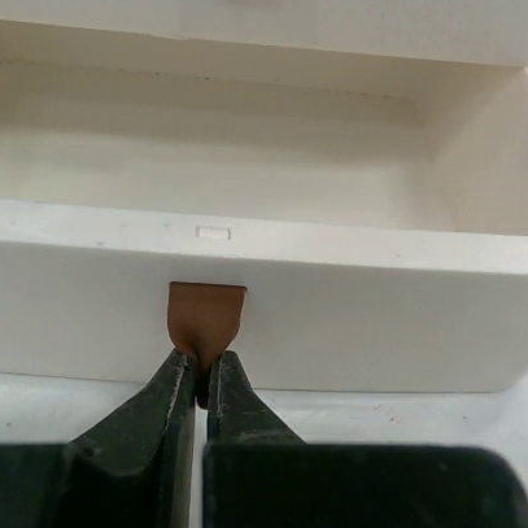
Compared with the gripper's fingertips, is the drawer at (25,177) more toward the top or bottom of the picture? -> Top.
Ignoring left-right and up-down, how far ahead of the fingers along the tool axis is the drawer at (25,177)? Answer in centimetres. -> 11.3 centimeters.
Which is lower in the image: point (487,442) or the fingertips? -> Point (487,442).
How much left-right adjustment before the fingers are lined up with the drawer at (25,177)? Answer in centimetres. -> 8.8 centimeters left.
